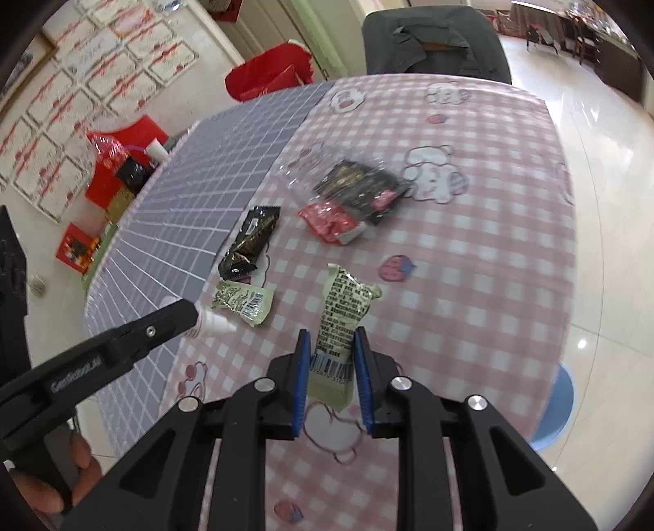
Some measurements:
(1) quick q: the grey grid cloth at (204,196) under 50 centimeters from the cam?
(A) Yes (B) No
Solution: A
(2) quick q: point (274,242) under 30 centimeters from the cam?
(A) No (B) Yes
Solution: B
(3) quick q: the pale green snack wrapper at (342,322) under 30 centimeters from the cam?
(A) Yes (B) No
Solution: A
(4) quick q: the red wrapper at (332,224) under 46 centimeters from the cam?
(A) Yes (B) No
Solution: A
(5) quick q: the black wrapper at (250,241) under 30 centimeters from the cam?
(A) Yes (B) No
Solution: A
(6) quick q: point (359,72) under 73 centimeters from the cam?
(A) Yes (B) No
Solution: B
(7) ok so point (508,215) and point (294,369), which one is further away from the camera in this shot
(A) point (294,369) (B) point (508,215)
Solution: B
